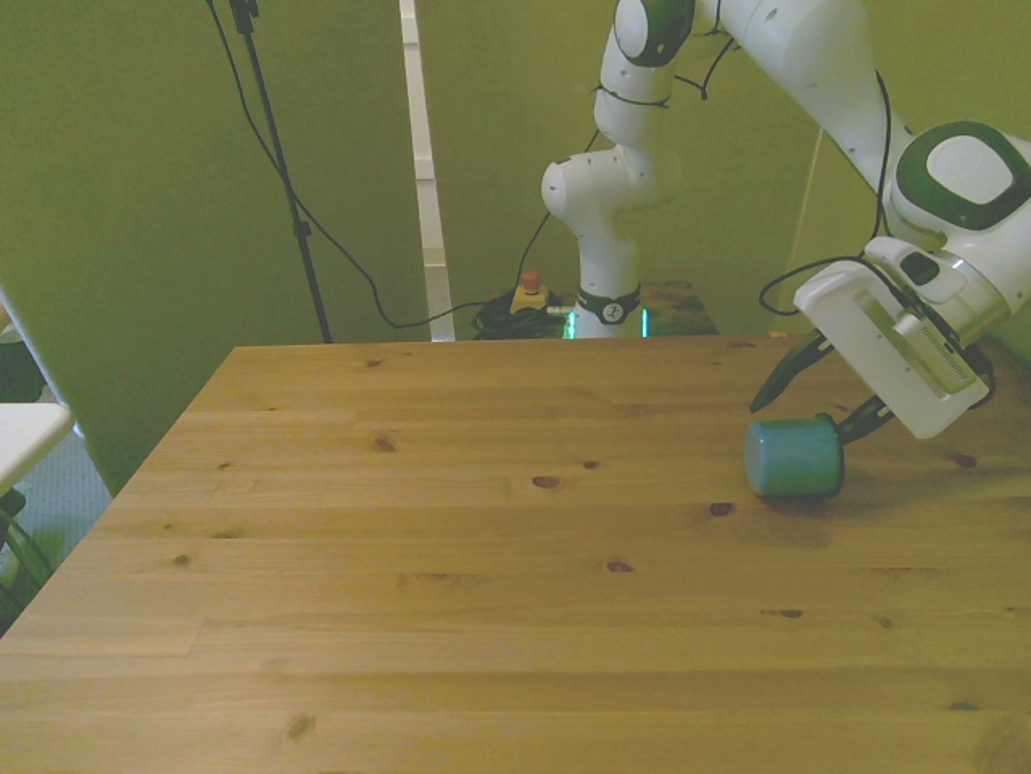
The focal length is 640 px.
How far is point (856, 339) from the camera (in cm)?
60.2
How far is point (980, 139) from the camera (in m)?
0.552
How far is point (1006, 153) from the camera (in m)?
0.544
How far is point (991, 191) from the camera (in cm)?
54.5
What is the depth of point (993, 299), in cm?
55.2
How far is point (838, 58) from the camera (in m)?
0.658
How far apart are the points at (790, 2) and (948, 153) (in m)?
0.224
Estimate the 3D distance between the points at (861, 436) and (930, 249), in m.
0.209
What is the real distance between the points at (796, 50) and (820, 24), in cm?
2.9
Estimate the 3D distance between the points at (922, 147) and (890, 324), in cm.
16.1
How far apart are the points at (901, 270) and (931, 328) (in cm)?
6.4
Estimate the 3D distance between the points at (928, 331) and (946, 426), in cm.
10.6
